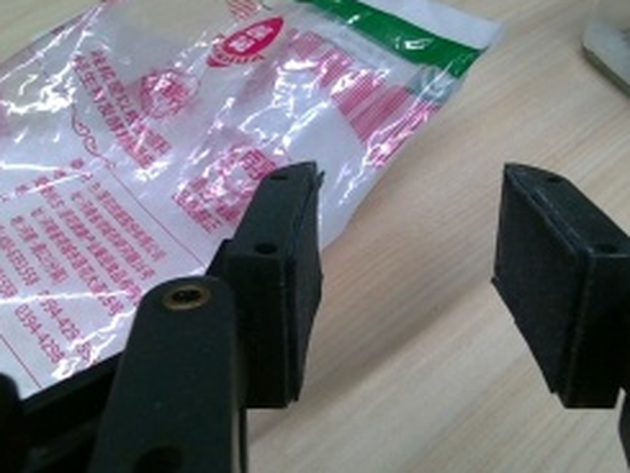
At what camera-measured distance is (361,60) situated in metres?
0.17

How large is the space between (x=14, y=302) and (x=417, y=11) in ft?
0.46

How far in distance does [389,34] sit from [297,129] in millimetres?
44

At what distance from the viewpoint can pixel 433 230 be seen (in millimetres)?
188

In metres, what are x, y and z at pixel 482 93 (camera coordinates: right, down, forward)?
(0.072, -0.061, 0.230)

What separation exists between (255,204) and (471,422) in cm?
9.6

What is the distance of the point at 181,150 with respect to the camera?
0.16 m

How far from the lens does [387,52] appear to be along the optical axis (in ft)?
0.55

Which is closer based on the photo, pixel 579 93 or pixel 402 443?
pixel 402 443

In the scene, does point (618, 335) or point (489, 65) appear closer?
point (618, 335)

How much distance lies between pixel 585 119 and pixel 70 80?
7.45 inches

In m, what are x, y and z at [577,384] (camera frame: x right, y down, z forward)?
(0.039, 0.022, 0.080)

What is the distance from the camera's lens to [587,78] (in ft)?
0.78

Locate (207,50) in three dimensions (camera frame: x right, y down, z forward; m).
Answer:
(-0.035, -0.062, 0.186)

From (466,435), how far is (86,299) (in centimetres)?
10.2

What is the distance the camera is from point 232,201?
153 mm

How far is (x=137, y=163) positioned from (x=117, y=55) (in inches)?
1.42

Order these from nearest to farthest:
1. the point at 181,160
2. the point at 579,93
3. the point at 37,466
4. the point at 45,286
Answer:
the point at 37,466 → the point at 45,286 → the point at 181,160 → the point at 579,93

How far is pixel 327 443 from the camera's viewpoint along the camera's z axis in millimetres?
150

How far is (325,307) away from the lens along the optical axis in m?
0.17

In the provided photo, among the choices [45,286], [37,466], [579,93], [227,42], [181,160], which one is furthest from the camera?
[579,93]

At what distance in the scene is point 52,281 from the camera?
0.457 feet

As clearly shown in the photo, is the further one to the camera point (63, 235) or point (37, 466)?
point (63, 235)
